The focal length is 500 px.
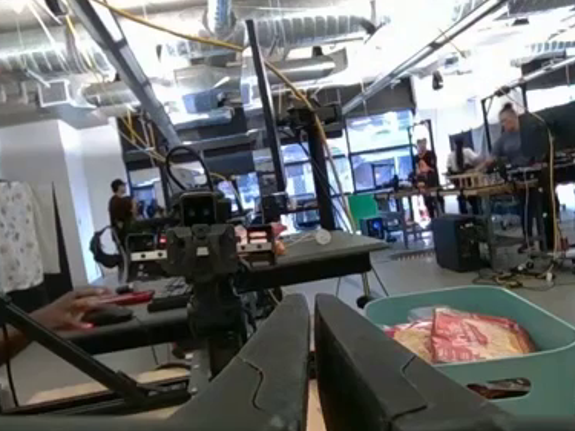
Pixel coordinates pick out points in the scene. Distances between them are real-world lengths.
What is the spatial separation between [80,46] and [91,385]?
12.231ft

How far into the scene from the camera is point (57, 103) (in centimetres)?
454.9

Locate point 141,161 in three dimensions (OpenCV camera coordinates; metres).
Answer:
(-1.560, -0.571, 5.275)

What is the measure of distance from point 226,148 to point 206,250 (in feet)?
14.08

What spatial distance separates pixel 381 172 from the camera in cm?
555.4

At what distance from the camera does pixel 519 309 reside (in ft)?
1.99

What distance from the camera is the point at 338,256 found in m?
1.10

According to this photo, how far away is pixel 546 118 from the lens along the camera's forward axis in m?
4.09

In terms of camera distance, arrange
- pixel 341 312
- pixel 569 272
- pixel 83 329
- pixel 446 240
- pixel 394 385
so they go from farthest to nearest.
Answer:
pixel 446 240
pixel 569 272
pixel 83 329
pixel 341 312
pixel 394 385

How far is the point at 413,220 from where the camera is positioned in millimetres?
5374

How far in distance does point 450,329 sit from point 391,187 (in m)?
4.99

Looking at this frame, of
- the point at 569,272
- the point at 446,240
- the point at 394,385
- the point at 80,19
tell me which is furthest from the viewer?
the point at 446,240

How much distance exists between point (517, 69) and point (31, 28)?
15.542ft

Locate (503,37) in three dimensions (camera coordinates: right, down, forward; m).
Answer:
(2.264, -1.865, 5.334)

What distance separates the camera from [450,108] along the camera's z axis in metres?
5.50

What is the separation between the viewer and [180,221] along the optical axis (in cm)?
64.9

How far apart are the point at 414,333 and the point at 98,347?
70.8 cm

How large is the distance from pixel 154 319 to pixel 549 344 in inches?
30.17

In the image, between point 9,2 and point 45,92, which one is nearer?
point 9,2

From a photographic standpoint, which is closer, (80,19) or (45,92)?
(80,19)

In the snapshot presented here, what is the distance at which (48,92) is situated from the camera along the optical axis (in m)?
4.51

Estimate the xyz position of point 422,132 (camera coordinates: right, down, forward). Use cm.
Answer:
(146.8, -90.2, 552.4)

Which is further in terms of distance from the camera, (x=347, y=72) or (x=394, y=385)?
(x=347, y=72)
